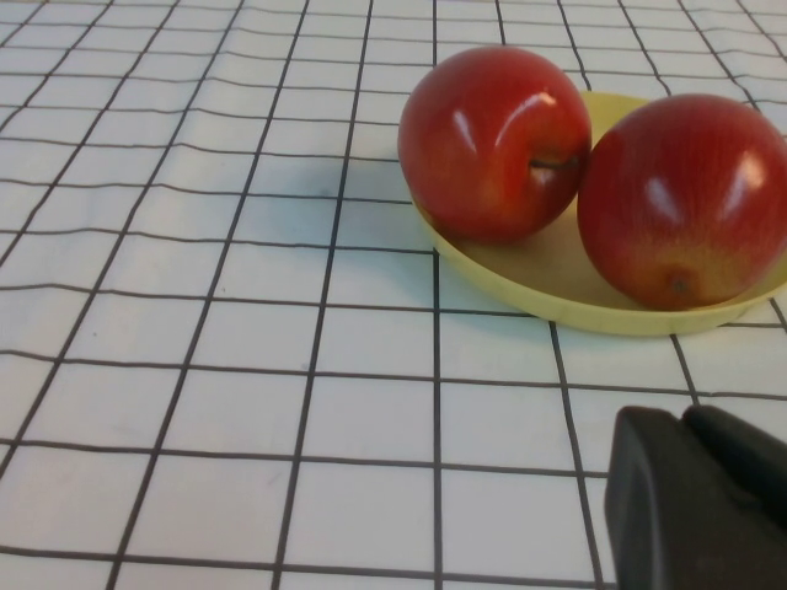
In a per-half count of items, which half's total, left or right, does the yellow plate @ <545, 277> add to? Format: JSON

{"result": "right"}

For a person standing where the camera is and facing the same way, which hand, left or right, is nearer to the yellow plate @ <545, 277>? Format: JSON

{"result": "right"}

